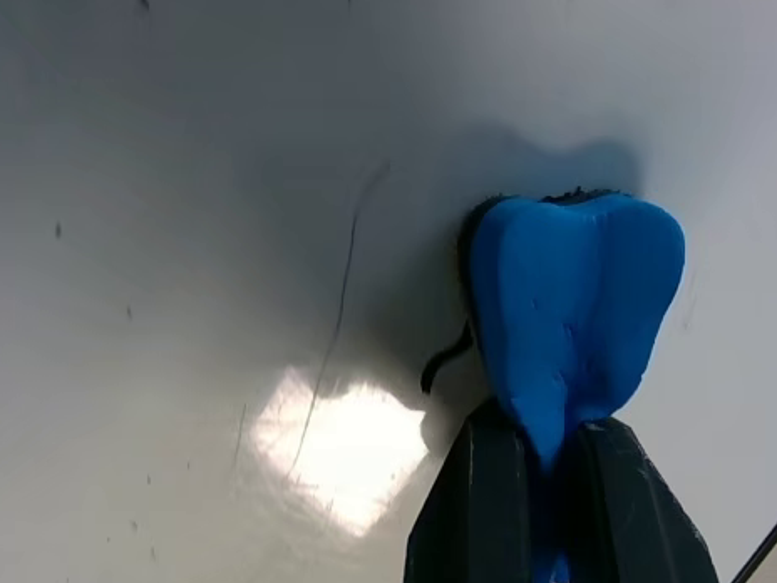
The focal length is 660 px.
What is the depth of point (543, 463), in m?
0.112
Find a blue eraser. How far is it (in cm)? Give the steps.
Pixel: (575, 309)
Endpoints: (478, 340), (658, 326)
Size in the image = sqrt((658 - 478)**2 + (340 - 326)**2) = 181 px
Real size ~ 3.0 cm
Distance from the camera = focal length * real size / size in the image = 660 * 3.0 / 181 = 10.9 cm
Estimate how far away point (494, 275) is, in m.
0.100
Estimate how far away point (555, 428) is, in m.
0.111
